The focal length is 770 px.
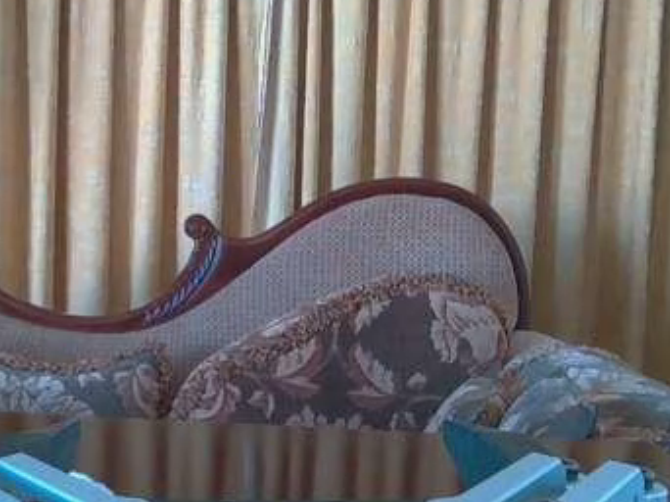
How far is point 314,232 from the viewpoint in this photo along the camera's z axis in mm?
1897

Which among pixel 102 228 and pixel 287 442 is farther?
pixel 102 228

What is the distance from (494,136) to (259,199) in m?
0.773

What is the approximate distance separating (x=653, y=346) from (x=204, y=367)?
1.589 meters

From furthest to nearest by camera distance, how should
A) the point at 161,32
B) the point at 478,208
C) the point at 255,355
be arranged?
the point at 161,32
the point at 478,208
the point at 255,355

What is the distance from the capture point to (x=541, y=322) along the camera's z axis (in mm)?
2552

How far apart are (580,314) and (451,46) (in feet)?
3.107

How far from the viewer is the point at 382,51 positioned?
247.5 cm

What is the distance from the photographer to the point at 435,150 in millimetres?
2511

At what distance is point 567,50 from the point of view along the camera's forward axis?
251.6cm

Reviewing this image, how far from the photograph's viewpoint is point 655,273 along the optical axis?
256.9cm

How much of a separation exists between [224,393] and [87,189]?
41.32 inches

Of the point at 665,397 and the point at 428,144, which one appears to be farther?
the point at 428,144

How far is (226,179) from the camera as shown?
7.796ft

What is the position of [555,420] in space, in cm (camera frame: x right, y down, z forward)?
(30.5, 23.8, 112.3)

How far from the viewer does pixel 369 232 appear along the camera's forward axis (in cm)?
187.6

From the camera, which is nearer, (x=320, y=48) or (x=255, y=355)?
(x=255, y=355)

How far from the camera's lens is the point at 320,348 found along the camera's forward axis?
1.637 meters

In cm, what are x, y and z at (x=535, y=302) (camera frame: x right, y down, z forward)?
(62.9, 16.6, 254.7)

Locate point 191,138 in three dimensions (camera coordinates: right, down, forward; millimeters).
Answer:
(-452, -354, 2371)

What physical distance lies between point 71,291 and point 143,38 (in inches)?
32.78

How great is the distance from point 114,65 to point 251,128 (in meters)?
0.475

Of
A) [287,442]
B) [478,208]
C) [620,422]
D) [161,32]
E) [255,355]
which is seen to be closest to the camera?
[287,442]
